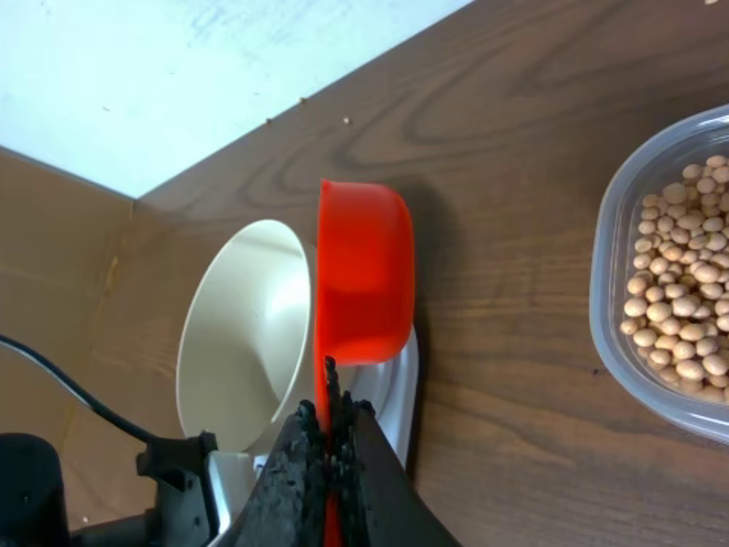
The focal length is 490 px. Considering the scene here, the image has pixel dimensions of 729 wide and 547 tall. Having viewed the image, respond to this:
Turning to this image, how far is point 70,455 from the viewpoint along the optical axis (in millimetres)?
848

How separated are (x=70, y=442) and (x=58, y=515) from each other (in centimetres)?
78.9

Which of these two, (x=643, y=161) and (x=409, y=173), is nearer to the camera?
(x=643, y=161)

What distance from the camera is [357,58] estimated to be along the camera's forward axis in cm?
50.8

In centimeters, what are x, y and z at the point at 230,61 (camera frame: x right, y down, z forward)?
(-15.2, -23.9, 54.1)

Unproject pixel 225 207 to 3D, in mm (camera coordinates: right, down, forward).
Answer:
(-194, -92, 669)

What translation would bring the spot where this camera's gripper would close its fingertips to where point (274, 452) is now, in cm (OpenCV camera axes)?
(-0.6, -0.4, -1.3)

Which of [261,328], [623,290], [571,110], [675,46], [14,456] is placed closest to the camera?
[623,290]

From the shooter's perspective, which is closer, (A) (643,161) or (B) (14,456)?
(A) (643,161)

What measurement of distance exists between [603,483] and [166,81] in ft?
1.996

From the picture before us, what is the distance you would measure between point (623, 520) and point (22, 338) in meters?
0.997

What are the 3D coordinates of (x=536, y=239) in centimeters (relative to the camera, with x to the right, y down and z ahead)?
(10.4, -2.1, 31.1)

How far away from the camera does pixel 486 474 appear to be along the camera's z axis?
0.943 ft

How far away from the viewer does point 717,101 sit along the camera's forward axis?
0.263 metres

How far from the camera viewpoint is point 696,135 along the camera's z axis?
193 millimetres

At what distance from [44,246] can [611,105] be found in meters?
0.983

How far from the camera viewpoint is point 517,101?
0.354 meters

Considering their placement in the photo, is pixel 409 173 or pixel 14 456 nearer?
pixel 14 456

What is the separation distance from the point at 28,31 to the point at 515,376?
63.7 cm

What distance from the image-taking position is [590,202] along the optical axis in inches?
11.55

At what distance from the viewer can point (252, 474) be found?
0.843 ft

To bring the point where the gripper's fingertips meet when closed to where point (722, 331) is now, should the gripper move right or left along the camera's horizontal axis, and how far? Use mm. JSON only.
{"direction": "right", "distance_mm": 134}

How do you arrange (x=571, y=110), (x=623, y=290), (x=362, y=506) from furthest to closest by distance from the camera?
(x=571, y=110)
(x=623, y=290)
(x=362, y=506)

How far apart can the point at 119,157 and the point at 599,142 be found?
79.3 centimetres

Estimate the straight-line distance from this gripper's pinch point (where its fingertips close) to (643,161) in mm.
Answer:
178

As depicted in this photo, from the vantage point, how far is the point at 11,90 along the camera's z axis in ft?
2.189

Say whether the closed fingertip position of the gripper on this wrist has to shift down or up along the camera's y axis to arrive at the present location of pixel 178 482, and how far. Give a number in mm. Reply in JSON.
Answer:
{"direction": "down", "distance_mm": 75}
